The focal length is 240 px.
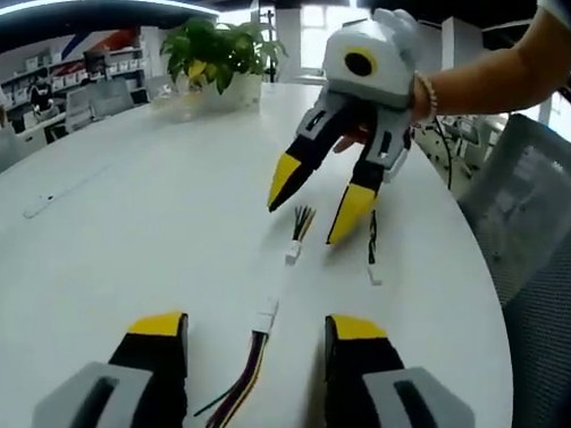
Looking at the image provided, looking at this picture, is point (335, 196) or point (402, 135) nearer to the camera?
point (402, 135)

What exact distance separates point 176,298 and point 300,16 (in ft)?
19.605

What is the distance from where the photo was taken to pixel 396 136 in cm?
17.6

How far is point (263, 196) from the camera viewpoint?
0.884 ft

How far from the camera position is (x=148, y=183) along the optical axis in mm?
289

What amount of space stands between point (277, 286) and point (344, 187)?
171 mm

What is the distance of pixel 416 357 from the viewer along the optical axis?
0.389 ft

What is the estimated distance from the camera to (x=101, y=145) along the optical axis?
0.450 metres

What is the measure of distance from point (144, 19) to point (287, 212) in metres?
6.929

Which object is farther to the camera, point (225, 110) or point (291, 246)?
point (225, 110)

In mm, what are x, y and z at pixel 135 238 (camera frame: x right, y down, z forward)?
(-143, 25, 197)

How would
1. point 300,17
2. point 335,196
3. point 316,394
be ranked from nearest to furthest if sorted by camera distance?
point 316,394 < point 335,196 < point 300,17

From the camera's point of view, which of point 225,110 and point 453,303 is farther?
point 225,110

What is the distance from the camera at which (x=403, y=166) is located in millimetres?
372

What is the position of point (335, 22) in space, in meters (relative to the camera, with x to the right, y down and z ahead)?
(1.246, -4.187, 3.957)

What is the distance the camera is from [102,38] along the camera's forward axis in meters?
3.261

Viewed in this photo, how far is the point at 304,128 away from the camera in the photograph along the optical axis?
0.665 ft

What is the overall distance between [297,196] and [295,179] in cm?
7.1

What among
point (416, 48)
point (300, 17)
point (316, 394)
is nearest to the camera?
point (316, 394)

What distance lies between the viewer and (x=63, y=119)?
1.589 meters

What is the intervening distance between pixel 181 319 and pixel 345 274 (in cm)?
12.7

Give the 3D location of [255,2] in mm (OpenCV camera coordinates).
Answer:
(-203, -1900, 1522)

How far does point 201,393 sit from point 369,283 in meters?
0.140
